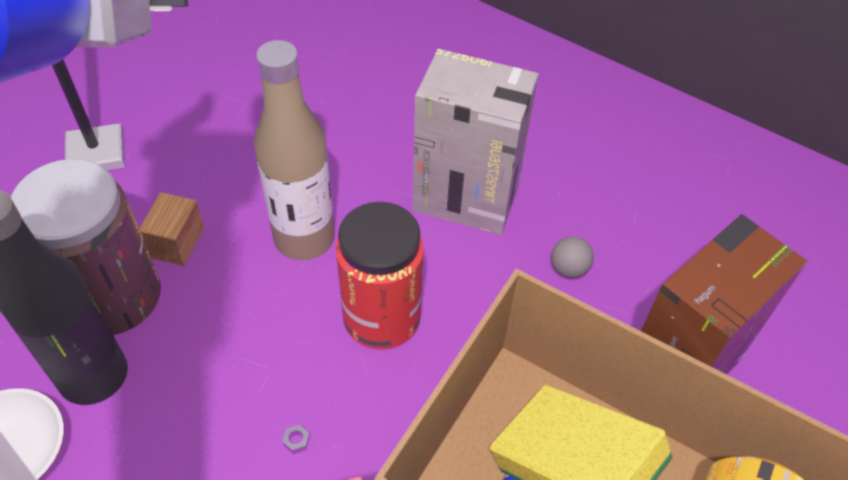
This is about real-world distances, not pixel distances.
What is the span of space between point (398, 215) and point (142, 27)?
301mm

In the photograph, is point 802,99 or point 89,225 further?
point 802,99

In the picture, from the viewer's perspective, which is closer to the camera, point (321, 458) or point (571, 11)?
point (321, 458)

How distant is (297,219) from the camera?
0.754m

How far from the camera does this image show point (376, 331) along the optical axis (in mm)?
719

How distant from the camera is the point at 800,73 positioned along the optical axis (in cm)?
85.5

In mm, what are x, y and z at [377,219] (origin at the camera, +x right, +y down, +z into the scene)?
(-37, -16, 672)

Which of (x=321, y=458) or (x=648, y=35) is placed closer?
(x=321, y=458)

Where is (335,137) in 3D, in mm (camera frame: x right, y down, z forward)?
(-95, -110, 902)

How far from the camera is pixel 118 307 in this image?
720 millimetres

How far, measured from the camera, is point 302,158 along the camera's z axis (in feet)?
2.281

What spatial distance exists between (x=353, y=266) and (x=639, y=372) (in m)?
0.239

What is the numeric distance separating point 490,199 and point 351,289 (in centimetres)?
18.1

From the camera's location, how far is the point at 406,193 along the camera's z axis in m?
0.858

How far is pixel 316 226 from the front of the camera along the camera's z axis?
0.772 metres

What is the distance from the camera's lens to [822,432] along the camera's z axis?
59.1 cm

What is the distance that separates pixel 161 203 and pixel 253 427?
0.231 m
